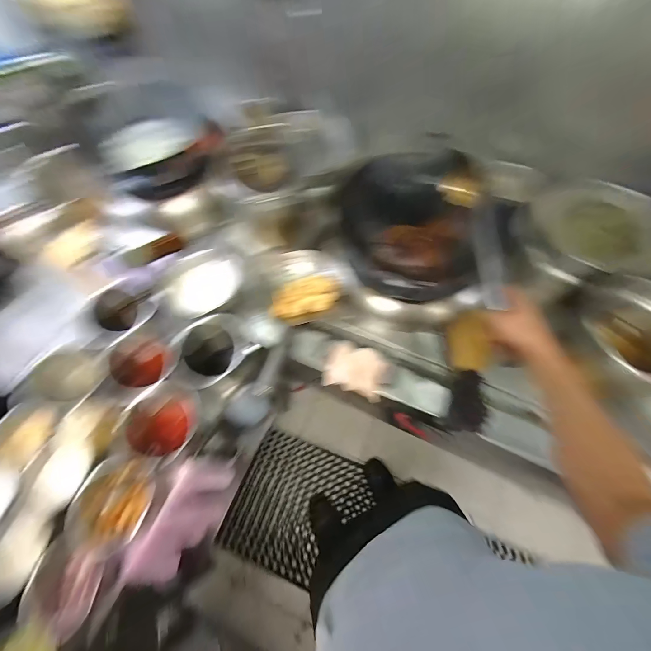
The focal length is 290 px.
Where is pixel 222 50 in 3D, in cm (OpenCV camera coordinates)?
(-28.3, -75.6, 79.5)

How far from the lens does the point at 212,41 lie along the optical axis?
779 millimetres

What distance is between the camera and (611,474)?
0.352m

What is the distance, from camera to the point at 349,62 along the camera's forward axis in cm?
75.9

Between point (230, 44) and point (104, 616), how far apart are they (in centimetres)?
132.9

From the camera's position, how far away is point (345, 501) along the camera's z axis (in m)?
1.216

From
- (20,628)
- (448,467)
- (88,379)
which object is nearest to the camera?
(20,628)

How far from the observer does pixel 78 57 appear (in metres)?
1.200

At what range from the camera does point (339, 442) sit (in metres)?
1.474

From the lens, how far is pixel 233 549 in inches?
44.59

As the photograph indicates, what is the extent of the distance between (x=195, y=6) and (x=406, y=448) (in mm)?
1697

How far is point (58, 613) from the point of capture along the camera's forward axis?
0.480 metres

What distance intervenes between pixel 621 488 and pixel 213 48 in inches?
48.74

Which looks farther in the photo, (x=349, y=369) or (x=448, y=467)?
(x=448, y=467)

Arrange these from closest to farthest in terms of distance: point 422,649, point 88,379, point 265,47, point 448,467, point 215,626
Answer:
point 422,649 → point 88,379 → point 265,47 → point 215,626 → point 448,467

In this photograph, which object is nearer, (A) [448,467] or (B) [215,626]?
(B) [215,626]

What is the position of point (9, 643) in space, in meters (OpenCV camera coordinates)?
(-0.507, 0.511, 0.463)

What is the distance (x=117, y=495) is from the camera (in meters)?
0.569

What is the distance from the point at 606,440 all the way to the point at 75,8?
2.084 m

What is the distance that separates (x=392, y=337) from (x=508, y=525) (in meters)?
1.008

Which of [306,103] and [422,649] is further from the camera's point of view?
[306,103]

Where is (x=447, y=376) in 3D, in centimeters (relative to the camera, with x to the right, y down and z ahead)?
(27.9, 11.6, 65.9)

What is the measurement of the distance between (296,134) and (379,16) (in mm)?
323
